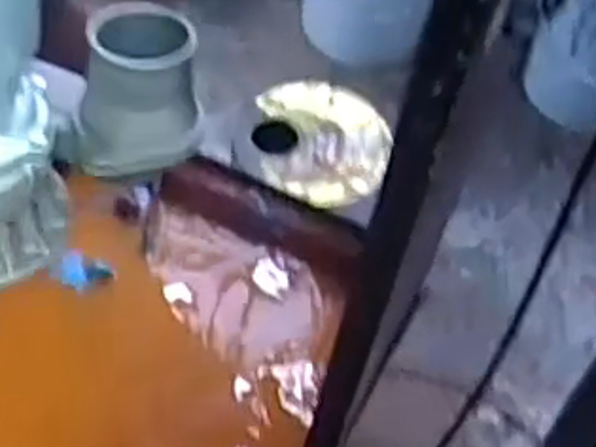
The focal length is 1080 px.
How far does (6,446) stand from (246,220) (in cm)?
40.0

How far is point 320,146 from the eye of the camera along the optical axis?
171.6 cm

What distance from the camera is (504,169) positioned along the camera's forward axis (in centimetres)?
211.1

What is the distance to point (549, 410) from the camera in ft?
6.11

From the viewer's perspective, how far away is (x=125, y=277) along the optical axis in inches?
54.17

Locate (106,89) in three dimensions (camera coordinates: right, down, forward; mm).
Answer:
(-131, -91, 734)

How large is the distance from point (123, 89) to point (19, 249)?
13.6cm

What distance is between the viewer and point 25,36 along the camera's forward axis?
67.7cm

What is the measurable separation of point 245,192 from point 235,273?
0.11 metres

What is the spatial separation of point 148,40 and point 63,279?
0.62 m

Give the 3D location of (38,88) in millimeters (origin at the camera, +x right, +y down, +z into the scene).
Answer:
(-184, -96, 759)

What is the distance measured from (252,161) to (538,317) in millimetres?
662

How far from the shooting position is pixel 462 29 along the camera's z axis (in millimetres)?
684

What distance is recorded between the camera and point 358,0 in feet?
7.01

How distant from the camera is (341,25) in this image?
2.19 meters

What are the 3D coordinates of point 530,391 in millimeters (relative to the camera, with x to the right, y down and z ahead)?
(401, 290, 1902)

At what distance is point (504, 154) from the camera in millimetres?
2107
